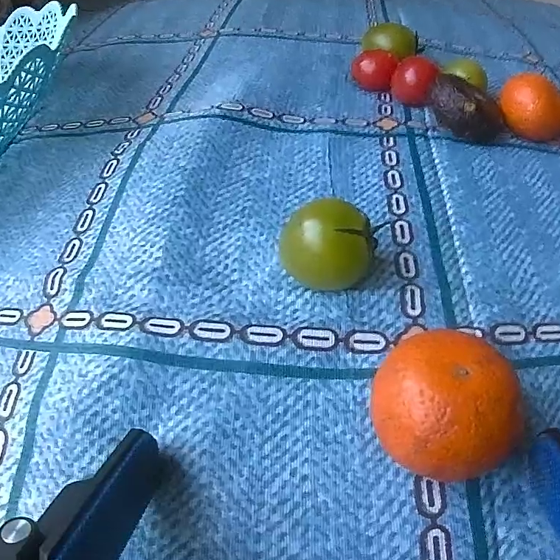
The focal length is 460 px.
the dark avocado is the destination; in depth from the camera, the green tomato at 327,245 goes farther
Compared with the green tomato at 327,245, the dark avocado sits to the right in the photo.
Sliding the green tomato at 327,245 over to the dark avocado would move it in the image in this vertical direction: up.
